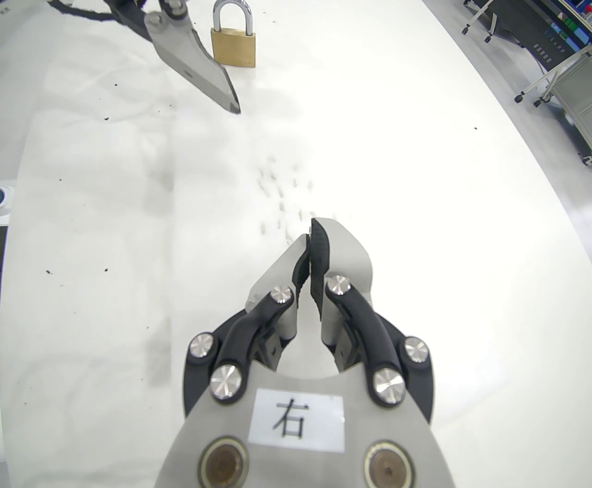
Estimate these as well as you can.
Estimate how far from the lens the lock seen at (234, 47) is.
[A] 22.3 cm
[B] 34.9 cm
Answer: A
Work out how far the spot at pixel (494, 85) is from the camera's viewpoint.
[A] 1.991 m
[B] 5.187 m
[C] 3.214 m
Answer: A
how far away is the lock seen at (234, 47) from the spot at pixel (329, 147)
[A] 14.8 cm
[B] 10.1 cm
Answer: A
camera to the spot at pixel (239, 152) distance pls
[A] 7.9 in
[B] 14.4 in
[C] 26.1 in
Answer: A
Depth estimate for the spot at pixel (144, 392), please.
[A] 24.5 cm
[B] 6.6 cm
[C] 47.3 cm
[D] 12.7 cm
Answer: D
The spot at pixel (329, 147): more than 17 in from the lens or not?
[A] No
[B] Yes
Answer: A
